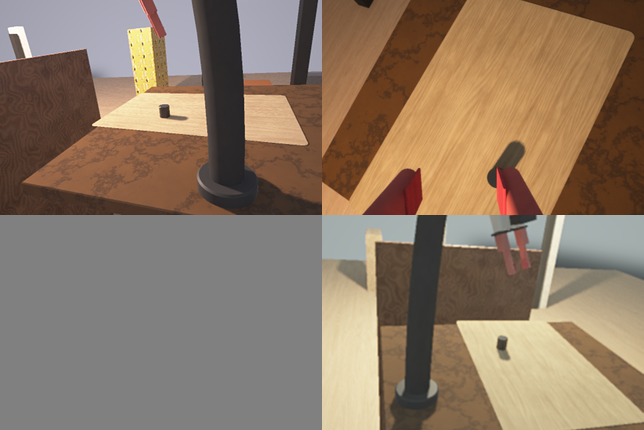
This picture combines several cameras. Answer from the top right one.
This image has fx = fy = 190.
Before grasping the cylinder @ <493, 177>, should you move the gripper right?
Yes
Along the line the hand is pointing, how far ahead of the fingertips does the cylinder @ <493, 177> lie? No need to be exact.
7 inches
